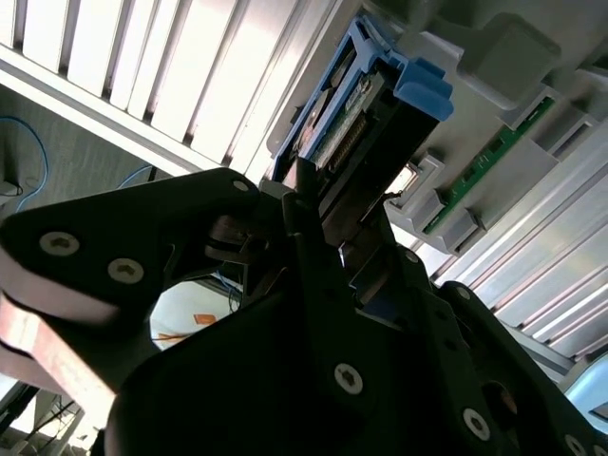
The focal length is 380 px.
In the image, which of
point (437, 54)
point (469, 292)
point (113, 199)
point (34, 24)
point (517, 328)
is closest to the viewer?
point (113, 199)

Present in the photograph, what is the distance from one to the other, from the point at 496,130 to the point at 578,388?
29.5cm

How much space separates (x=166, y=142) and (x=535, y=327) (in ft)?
1.392

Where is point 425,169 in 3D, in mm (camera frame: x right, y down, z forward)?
(101, -47, 309)

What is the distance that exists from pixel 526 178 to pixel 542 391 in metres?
0.269

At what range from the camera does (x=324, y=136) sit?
16.7 centimetres

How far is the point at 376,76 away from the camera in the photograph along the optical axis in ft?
0.438

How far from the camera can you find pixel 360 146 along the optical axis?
0.428 ft

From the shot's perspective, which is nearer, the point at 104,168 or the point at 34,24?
the point at 34,24

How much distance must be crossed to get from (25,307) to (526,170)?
34.2 cm

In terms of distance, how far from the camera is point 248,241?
109 mm

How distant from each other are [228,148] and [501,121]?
22.8 cm

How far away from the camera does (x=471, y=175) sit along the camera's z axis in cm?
30.3

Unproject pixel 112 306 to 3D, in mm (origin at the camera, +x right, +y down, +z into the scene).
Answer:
(-33, 14, 65)

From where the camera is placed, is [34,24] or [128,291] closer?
[128,291]

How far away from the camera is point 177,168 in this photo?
1.174ft

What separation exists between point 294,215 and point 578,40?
27.2 centimetres

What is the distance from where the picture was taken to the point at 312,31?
0.926ft

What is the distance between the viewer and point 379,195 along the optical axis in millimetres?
134

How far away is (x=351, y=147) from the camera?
134mm

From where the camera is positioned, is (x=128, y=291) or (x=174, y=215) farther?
(x=174, y=215)

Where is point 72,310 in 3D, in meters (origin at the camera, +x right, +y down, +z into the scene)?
(-0.041, 0.015, 0.066)

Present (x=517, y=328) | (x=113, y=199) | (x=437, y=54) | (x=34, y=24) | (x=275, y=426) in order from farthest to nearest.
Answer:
(x=517, y=328)
(x=34, y=24)
(x=437, y=54)
(x=113, y=199)
(x=275, y=426)
